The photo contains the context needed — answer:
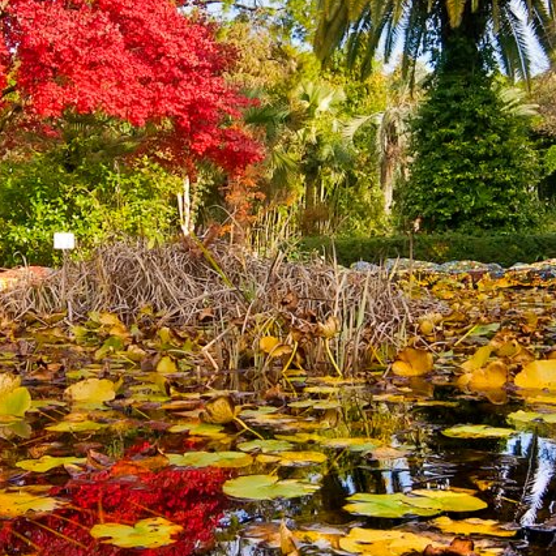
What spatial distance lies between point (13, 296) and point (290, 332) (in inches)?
80.0

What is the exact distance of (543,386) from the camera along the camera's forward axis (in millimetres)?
2110

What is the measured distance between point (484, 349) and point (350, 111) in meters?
17.9

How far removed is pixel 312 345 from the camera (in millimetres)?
2633

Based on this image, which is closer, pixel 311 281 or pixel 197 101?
pixel 311 281

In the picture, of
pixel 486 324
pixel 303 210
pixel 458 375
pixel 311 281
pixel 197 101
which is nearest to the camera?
pixel 458 375

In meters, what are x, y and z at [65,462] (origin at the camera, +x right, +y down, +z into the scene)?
(-0.38, 0.33, 1.41)

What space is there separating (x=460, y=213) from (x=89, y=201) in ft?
17.2

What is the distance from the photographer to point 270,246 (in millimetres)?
3496

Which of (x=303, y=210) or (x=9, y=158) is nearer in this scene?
(x=9, y=158)

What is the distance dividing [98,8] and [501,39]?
5780 mm

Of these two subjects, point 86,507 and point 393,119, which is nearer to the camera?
point 86,507

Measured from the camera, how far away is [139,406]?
201 cm

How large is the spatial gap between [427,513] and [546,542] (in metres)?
0.17

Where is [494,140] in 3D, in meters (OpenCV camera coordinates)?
(3.09, -1.97, 11.06)

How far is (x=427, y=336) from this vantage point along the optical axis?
3.23 metres

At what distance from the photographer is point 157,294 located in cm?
356

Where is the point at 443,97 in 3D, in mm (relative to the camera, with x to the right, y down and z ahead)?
(2402, -2631, 11257)

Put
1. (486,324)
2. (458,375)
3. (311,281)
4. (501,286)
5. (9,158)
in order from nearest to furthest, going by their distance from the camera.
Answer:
(458,375) → (311,281) → (486,324) → (501,286) → (9,158)

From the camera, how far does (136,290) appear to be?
3.70 meters

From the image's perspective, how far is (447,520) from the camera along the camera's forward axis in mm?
1100

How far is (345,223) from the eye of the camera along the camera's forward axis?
57.7 feet

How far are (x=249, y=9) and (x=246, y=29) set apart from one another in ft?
1.38
